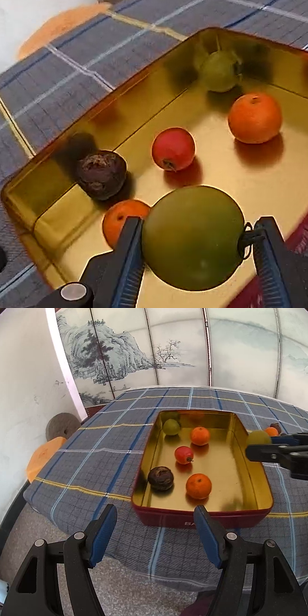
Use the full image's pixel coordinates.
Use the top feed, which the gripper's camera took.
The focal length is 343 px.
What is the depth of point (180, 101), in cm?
31.6
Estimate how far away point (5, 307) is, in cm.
20.4
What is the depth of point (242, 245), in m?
0.104
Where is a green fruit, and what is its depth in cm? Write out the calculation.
Pixel: (193, 245)
Edge pixels: (143, 236), (239, 240)
Apparent size = √((239 − 143)² + (240 − 236)²) = 96 px
True size ≈ 3.0 cm
Distance from the camera = focal length × true size / apparent size = 343 × 3.0 / 96 = 10.7 cm
